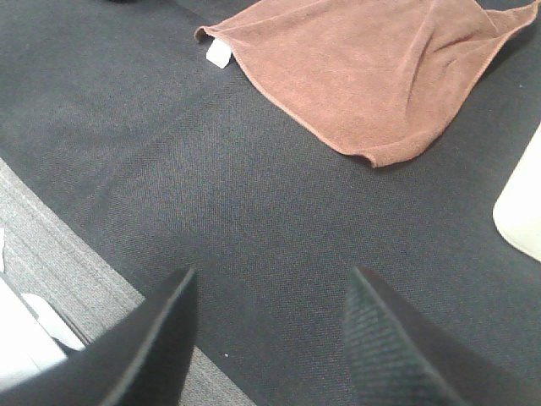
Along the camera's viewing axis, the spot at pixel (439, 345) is 81 millimeters out.
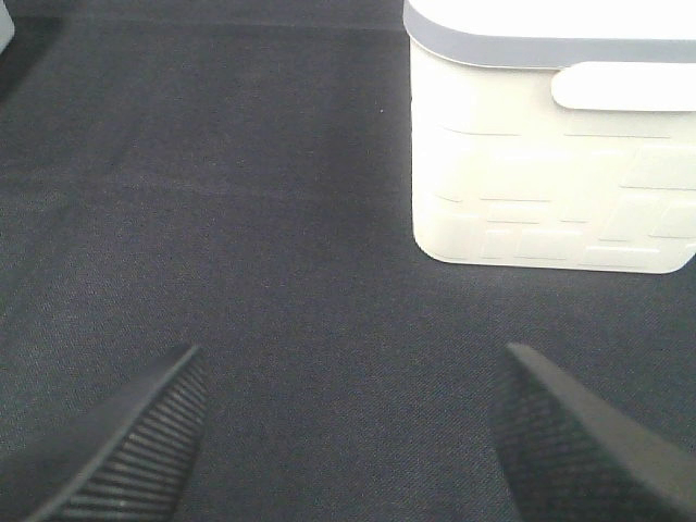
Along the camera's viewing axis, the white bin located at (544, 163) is 296 millimeters out.
